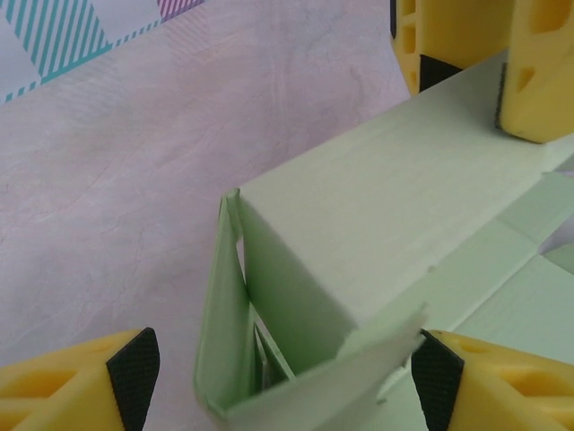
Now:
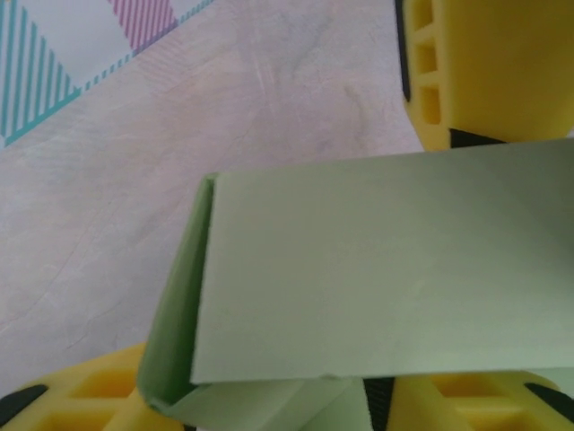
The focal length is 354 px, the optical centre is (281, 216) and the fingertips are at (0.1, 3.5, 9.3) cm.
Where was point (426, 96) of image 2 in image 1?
[406, 33]
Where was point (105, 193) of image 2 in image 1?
[135, 127]
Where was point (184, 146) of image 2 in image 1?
[206, 99]
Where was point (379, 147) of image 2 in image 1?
[372, 115]
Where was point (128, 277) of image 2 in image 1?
[154, 189]
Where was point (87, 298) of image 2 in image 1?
[119, 201]
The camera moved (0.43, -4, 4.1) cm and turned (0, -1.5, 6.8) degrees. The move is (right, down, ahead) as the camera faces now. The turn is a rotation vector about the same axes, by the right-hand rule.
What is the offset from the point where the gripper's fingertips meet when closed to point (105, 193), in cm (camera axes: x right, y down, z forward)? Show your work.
Match in image 1: (135, 127)
Lens distortion: small
With the camera's turn undone = (135, 127) rotated by (0, 1.5, -6.8) degrees = (136, 145)
Disparity in y = 145 − 193 = -48 px
Pixels from centre = 145 − 216 = -71 px
Depth = (focal length × move down − pixels from centre × move ahead) ÷ disparity = (354 × (-4) − (-71) × 4.1) ÷ (-48) = (-1416 − (-291.1)) ÷ (-48) = -1124.9 ÷ (-48) = 23.4 cm
Right of the camera = (x − centre x) × depth ÷ focal length = (105 − 281) × 23.4 ÷ 354 = -11.6 cm
Down from the camera = (y − centre y) × depth ÷ focal length = (193 − 216) × 23.4 ÷ 354 = -1.5 cm
From the fingertips = (right, down, depth) − fingertips = (-11.6, -1.5, 23.4) − (0.1, 3.5, 9.3) = (-11.7, -5.0, 14.1) cm
Is that point where the fingertips would close? no
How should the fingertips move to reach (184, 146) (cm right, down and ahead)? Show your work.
Match in image 1: (206, 99)
Lens distortion: small
With the camera's turn undone = (206, 99) rotated by (0, 1.5, -6.8) degrees = (202, 109)
Disparity in y = 109 − 146 = -37 px
Pixels from centre = 109 − 216 = -107 px
Depth = (focal length × move down − pixels from centre × move ahead) ÷ disparity = (354 × (-4) − (-107) × 4.1) ÷ (-37) = (-1416 − (-438.7)) ÷ (-37) = -977.3 ÷ (-37) = 26.4 cm
Right of the camera ≈ -7.4 cm
Down from the camera ≈ -5.3 cm
From the fingertips = (right, down, depth) − fingertips = (-7.4, -5.3, 26.4) − (0.1, 3.5, 9.3) = (-7.5, -8.8, 17.1) cm
Is that point where the fingertips would close? no
